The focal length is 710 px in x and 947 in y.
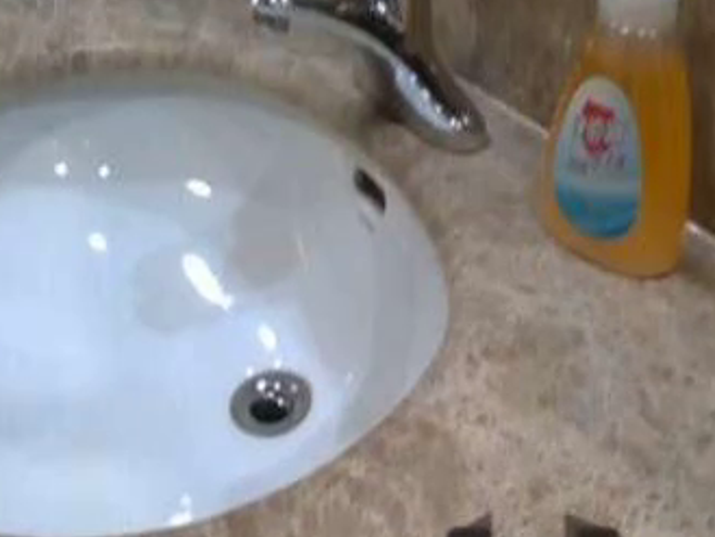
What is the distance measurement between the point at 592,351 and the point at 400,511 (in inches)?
5.21

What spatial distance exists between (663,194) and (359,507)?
0.224 metres

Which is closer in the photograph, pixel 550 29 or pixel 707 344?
pixel 707 344

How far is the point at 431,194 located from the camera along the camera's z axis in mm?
483

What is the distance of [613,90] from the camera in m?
0.381

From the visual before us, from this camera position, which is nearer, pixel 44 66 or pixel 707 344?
pixel 707 344

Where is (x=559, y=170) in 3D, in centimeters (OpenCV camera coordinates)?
(12.1, -4.4, 41.4)

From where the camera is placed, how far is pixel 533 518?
0.274m

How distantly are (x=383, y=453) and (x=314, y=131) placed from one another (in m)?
0.326

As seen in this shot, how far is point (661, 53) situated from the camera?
37.1 cm

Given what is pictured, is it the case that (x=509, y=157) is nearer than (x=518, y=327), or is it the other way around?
(x=518, y=327)

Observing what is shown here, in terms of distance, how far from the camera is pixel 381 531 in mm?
273

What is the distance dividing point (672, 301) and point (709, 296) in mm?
23

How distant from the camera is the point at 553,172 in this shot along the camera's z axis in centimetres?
41.9

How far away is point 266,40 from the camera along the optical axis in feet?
2.321

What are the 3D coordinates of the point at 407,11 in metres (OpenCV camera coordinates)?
(0.039, -0.142, 0.533)

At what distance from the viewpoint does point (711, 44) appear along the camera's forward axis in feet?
1.332

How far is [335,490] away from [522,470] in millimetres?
78

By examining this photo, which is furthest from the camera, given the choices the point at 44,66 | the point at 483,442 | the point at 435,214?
the point at 44,66

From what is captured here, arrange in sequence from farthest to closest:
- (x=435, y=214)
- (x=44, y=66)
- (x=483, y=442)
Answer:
(x=44, y=66), (x=435, y=214), (x=483, y=442)

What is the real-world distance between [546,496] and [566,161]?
0.179 m

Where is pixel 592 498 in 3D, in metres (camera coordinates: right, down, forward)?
(0.097, 0.072, 0.279)

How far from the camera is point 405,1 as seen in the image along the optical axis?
0.531 meters
